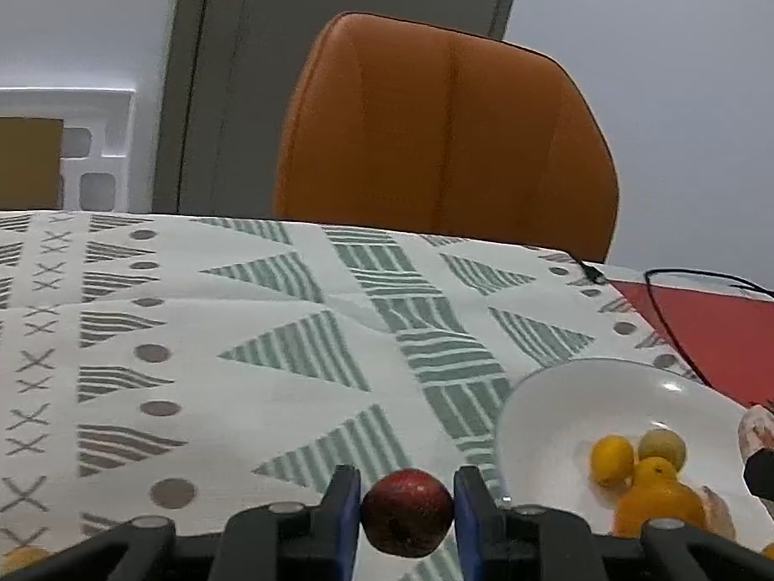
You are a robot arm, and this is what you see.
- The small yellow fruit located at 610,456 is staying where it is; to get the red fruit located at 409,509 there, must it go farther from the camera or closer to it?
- farther
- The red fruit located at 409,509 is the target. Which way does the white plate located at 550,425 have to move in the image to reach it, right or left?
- left
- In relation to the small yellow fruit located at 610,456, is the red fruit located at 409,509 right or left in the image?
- left
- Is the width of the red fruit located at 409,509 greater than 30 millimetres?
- nope
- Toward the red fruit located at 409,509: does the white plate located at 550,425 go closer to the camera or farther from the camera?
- closer
